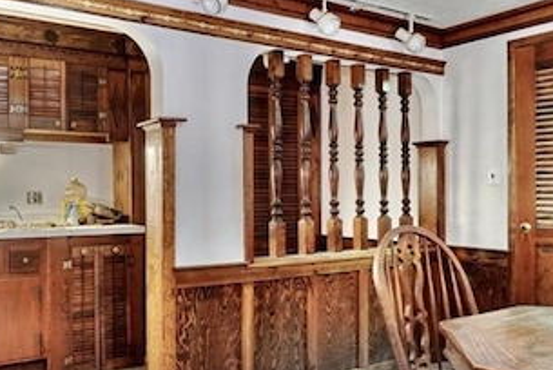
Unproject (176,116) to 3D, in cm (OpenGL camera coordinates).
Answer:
(-52, 35, -299)

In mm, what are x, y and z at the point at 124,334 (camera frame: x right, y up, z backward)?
(-1069, -1046, -3976)

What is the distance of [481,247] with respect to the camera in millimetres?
4105

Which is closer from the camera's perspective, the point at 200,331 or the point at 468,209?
the point at 200,331

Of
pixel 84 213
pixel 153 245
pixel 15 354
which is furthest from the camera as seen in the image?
pixel 84 213

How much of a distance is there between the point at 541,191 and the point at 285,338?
1.83 m

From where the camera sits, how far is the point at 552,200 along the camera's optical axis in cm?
377

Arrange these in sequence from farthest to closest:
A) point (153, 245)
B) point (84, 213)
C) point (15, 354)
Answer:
point (84, 213) → point (15, 354) → point (153, 245)

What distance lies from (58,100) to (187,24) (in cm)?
141

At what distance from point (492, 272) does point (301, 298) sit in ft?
4.57

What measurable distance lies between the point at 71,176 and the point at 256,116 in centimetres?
162

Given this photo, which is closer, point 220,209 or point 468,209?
point 220,209

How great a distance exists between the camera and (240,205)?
3.23 m

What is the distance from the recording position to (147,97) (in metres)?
4.34

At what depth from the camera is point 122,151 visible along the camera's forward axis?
4.27 meters

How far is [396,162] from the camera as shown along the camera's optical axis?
4649mm

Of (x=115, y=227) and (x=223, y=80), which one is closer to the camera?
(x=223, y=80)

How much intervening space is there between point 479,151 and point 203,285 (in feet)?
7.12

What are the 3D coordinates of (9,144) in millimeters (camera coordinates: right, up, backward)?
(-1941, 297, -4102)

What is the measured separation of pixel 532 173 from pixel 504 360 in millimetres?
2633

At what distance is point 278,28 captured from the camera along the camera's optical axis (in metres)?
3.42

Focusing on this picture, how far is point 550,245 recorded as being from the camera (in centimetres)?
378

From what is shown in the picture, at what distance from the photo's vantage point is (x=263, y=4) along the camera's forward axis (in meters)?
3.34
